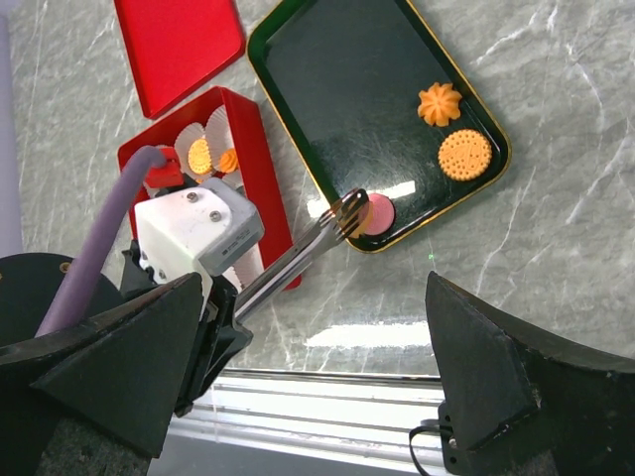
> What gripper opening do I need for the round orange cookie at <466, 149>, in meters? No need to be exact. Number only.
0.05
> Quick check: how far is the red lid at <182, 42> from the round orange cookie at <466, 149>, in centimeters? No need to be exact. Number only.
44
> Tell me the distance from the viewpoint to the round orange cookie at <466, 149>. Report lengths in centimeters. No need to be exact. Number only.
37
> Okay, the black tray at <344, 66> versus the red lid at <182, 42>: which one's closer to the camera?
black tray
